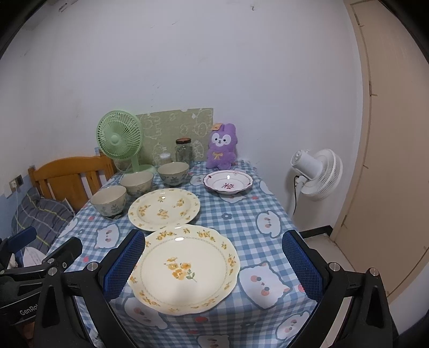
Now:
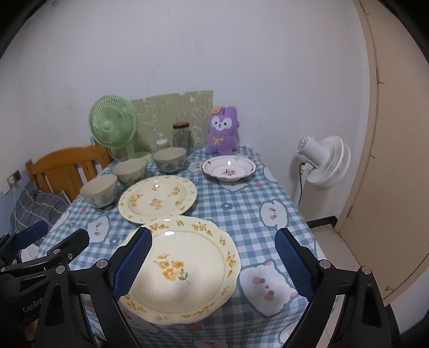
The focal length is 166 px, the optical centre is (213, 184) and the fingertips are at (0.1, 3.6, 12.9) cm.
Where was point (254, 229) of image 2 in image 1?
[251, 236]
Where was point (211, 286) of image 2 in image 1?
[215, 282]
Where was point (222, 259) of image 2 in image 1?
[224, 261]
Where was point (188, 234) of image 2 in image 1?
[194, 240]
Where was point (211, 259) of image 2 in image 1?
[215, 261]
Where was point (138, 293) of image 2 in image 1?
[151, 290]
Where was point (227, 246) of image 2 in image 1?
[228, 250]
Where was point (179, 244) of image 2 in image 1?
[186, 248]
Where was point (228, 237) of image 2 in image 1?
[229, 243]
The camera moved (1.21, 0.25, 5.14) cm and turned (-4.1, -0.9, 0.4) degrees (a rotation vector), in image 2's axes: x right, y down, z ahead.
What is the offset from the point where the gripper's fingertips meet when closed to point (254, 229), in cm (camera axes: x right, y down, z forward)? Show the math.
Match in image 1: (251, 236)
Lens distortion: small
Corrected for the turn = (251, 236) rotated by (4.1, 0.9, -0.4) degrees = (253, 223)
Parallax in y = 223 − 229 = -6 px, too small to triangulate
Depth ≈ 32.9 cm
Right of the camera ≈ 8.7 cm
Down from the camera ≈ 9.6 cm
Offset = (right, down, depth) − fingertips = (8.7, 9.6, 32.9) − (0.1, 3.6, 12.9) = (8.6, 6.0, 20.0) cm
Would the fingertips close on that exact spot? no
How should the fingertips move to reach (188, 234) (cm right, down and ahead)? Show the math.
Match in image 1: (194, 240)
Lens distortion: small
Corrected for the turn = (194, 240) rotated by (4.1, 0.9, -0.4) degrees = (197, 227)
Parallax in x = 197 − 188 = 9 px, too small to triangulate
Depth ≈ 30.8 cm
Right of the camera ≈ -4.7 cm
Down from the camera ≈ 9.7 cm
Offset = (right, down, depth) − fingertips = (-4.7, 9.7, 30.8) − (0.1, 3.6, 12.9) = (-4.8, 6.1, 17.9) cm
Would the fingertips close on that exact spot? no
